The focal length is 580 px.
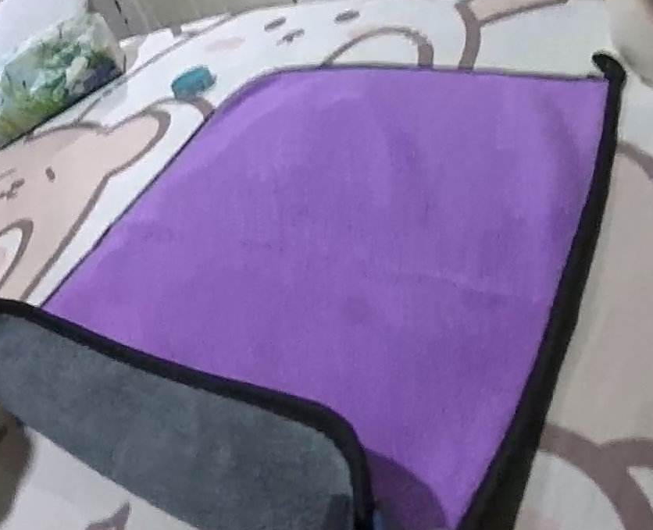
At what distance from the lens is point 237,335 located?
27.2 centimetres

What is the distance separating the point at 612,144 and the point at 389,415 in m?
0.199

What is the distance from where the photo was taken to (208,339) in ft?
0.907

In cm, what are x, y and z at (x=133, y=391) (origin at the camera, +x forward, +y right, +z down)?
(23.3, -8.2, 5.1)

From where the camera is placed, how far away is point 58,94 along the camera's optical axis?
0.603 metres

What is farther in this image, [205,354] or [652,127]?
[652,127]

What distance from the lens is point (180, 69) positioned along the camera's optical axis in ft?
1.857

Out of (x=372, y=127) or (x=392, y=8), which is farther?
(x=392, y=8)

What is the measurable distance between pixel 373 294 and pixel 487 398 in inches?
2.99

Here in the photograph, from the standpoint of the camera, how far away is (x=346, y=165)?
1.112ft

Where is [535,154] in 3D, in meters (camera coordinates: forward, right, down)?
(0.298, 0.111, -0.063)

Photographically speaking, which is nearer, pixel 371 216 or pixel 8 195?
pixel 371 216

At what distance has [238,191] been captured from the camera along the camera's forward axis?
35.5 centimetres

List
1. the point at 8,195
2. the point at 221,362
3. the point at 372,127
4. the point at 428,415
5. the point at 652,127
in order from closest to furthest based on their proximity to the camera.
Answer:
the point at 428,415 → the point at 221,362 → the point at 652,127 → the point at 372,127 → the point at 8,195

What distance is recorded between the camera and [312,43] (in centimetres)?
49.7

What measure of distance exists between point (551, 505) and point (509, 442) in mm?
27

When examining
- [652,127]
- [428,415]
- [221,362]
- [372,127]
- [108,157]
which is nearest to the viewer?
[428,415]

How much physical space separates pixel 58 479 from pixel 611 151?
13.19 inches

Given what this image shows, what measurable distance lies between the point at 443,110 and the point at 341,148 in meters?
0.068

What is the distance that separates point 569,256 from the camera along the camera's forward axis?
9.47 inches

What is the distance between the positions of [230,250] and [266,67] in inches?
9.54

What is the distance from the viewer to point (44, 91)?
0.600 m

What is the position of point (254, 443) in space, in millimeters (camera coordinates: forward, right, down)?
(185, -24, 58)
